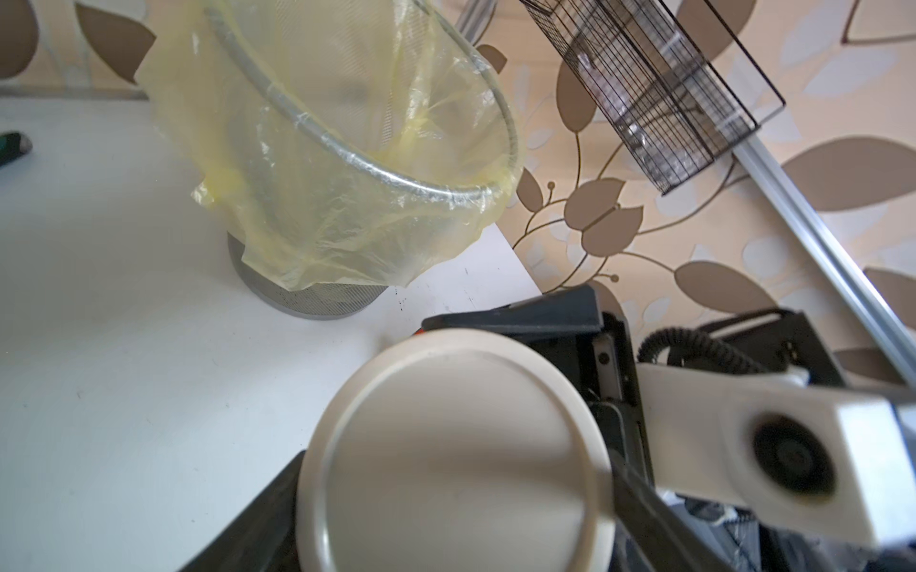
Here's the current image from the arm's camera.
Input: What's the straight-line gap from fingertip to the beige round lid at (456, 473), in m?
Output: 0.015 m
